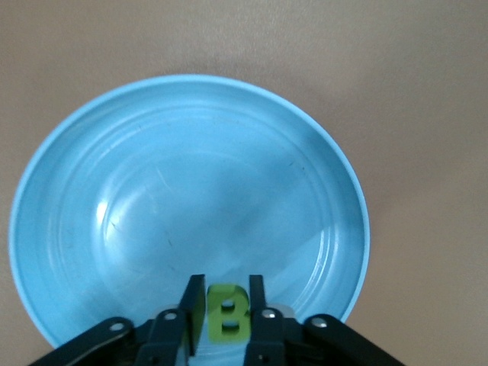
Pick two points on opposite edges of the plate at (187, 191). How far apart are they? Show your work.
True size ≈ 18.5 cm
Edges: (10, 220), (361, 190)
Apparent size = sqrt((361 - 10)^2 + (220 - 190)^2) = 352 px
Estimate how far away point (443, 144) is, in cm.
18.6
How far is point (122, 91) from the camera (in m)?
0.136
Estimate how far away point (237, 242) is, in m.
0.185
